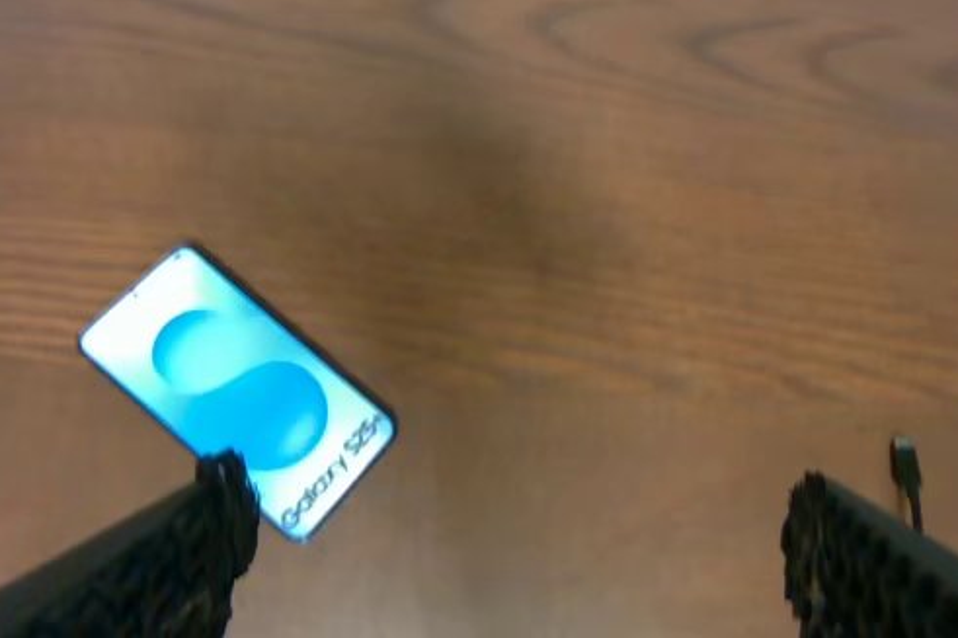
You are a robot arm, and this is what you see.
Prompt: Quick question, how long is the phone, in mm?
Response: Approx. 155 mm

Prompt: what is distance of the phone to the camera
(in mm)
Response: Approx. 324 mm

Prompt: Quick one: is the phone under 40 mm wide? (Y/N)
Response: N

